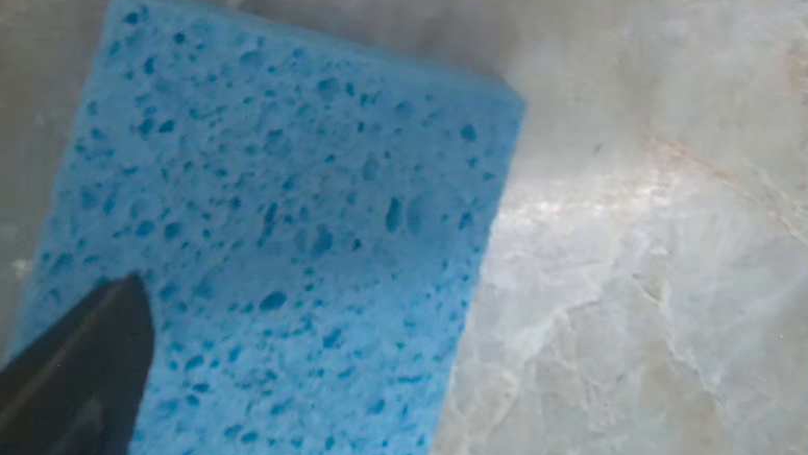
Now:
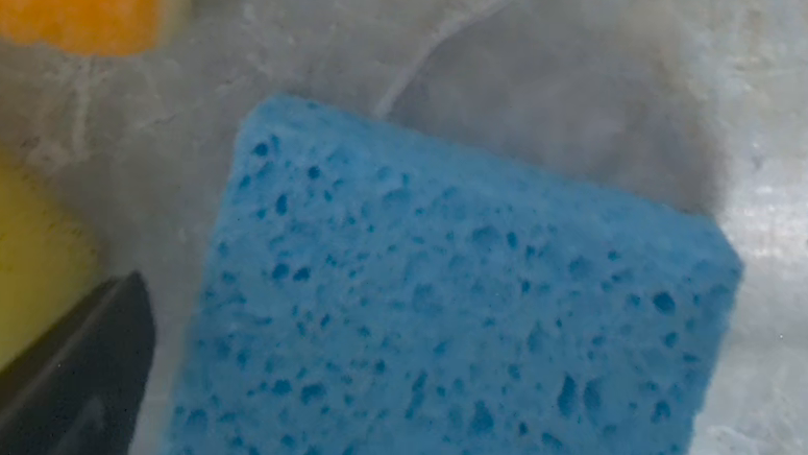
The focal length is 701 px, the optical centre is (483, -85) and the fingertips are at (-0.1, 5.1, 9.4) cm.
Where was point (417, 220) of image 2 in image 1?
[270, 76]
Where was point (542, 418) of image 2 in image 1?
[373, 235]
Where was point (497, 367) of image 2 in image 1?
[336, 195]
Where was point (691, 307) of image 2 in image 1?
[489, 135]
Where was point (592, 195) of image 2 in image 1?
[414, 61]
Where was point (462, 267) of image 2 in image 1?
[308, 114]
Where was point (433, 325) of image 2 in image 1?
[282, 163]
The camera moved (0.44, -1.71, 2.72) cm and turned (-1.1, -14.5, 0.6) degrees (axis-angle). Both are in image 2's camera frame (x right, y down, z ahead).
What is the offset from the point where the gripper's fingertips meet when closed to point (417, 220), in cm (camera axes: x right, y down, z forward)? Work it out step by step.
In image 1: (270, 76)
Lens distortion: small
Corrected for the turn = (270, 76) rotated by (1.1, 14.5, -0.6) degrees = (456, 57)
Parallax in y = 57 - 220 = -163 px
Pixels from centre = 57 - (-85) = 142 px
Depth = (focal length × move down - pixels from centre × move ahead) / parallax = (701 × (-1.71) - 142 × 2.72) / (-163) = (-1198.71 - 386.24) / (-163) = -1584.95 / (-163) = 9.7 cm
Right of the camera ≈ -0.9 cm
Down from the camera ≈ 4.0 cm
Offset = (right, down, depth) - fingertips = (-0.9, 4.0, 9.7) - (-0.1, 5.1, 9.4) = (-0.8, -1.1, 0.3) cm
Is that point where the fingertips would close? maybe
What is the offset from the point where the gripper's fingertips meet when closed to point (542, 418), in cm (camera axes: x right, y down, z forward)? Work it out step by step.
In image 1: (373, 235)
Lens distortion: small
Corrected for the turn = (373, 235) rotated by (1.1, 14.5, -0.6) degrees = (555, 217)
Parallax in y = 217 - 418 = -201 px
Pixels from centre = 217 - (-85) = 302 px
Depth = (focal length × move down - pixels from centre × move ahead) / parallax = (701 × (-1.71) - 302 × 2.72) / (-201) = (-1198.71 - 821.44) / (-201) = -2020.15 / (-201) = 10.1 cm
Right of the camera ≈ 0.9 cm
Down from the camera ≈ 6.8 cm
Offset = (right, down, depth) - fingertips = (0.9, 6.8, 10.1) - (-0.1, 5.1, 9.4) = (1.0, 1.7, 0.7) cm
Is that point where the fingertips would close? maybe
